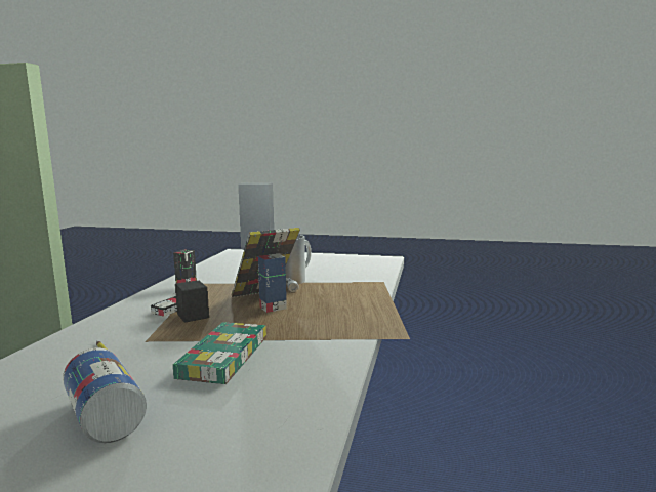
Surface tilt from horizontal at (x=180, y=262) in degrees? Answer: 90
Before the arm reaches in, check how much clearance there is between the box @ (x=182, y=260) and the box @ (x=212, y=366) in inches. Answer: 10.7
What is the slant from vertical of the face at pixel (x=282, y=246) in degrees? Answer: 40
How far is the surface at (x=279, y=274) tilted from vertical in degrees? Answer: 0
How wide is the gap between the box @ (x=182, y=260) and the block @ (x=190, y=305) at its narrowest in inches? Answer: 5.1
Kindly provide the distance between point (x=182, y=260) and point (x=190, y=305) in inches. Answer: 7.7
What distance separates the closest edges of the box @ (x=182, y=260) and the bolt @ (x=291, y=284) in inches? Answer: 7.8
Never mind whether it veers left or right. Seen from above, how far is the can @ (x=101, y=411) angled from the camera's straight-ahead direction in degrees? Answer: 37
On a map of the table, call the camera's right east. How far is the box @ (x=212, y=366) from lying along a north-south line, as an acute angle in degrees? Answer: 12
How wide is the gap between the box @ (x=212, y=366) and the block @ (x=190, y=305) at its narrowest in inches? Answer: 3.5
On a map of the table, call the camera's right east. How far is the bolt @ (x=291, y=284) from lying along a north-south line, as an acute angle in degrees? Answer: 17
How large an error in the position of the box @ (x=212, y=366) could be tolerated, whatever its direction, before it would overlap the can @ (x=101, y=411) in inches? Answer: 2.5
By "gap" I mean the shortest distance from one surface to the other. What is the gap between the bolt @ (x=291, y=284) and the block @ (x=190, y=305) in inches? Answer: 7.5
